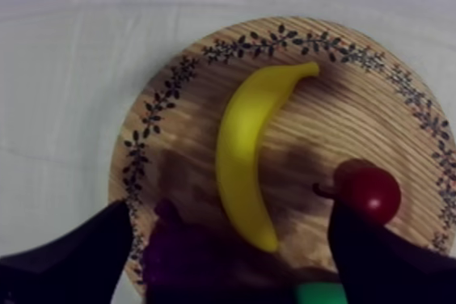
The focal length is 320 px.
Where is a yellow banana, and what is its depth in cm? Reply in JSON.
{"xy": [245, 154], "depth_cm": 21.9}
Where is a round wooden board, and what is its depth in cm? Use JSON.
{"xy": [181, 121], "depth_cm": 25.6}
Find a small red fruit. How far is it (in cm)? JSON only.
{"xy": [369, 194], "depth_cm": 20.4}
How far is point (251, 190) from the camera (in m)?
0.226
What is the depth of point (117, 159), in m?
0.259
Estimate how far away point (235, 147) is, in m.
0.219
